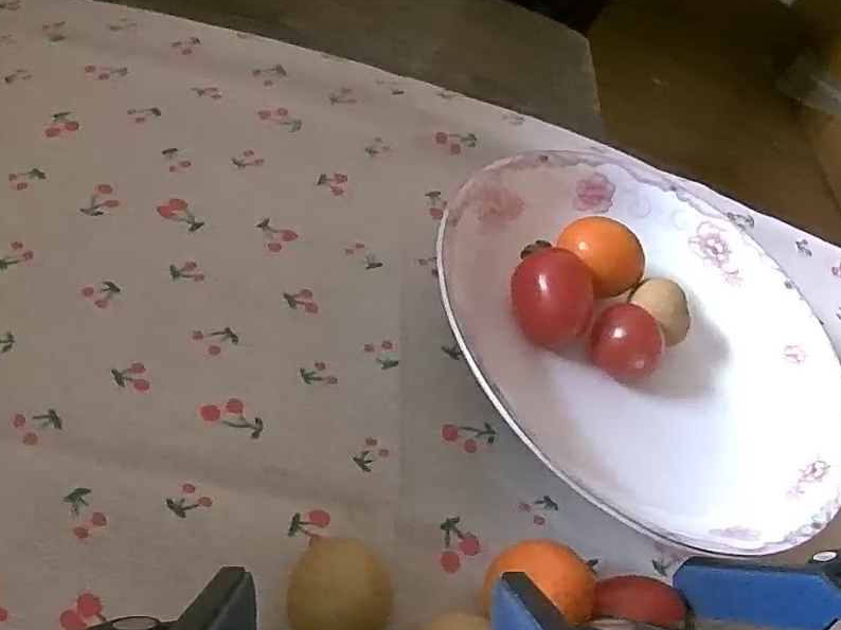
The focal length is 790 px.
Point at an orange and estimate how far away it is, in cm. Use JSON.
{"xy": [602, 243], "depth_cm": 29.4}
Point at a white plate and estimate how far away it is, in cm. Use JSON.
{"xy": [726, 452], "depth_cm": 29.4}
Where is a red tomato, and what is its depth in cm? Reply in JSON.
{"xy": [625, 596], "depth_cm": 22.3}
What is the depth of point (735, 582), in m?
0.208
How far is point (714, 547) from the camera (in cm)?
23.1
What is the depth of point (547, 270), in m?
0.278
